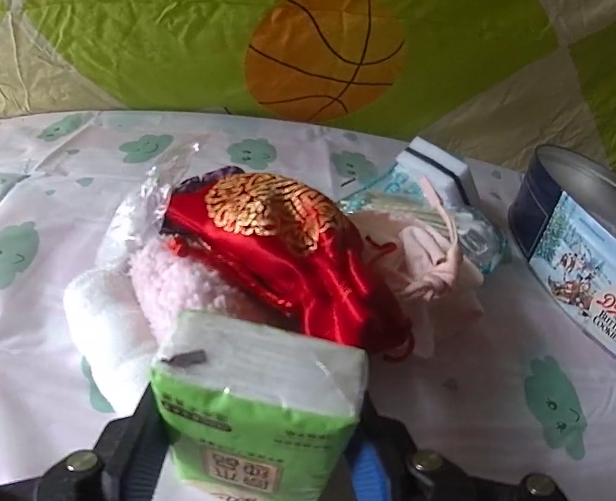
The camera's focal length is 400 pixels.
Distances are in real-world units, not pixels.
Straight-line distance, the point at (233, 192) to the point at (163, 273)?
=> I'd say 47 mm.
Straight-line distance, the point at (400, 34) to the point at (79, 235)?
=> I'd say 319 mm.
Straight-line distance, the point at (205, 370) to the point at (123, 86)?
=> I'd say 371 mm.
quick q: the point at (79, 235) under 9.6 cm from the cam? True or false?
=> False.
